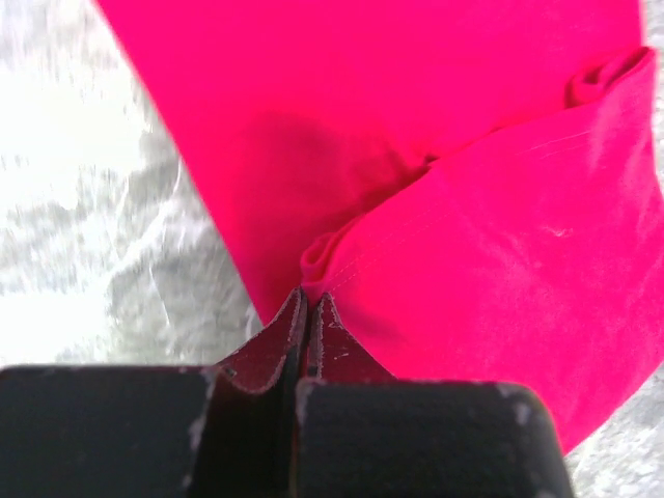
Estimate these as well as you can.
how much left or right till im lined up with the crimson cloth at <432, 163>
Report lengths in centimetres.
Right by 5.3 cm.
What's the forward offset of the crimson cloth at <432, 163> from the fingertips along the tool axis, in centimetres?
7.3 cm.
